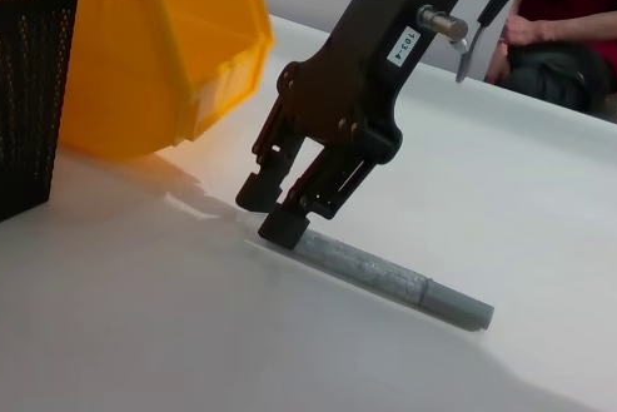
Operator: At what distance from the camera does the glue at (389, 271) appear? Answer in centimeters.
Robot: 37.0
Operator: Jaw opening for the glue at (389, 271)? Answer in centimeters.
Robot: 1.7
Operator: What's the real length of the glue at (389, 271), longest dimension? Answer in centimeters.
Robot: 9.6
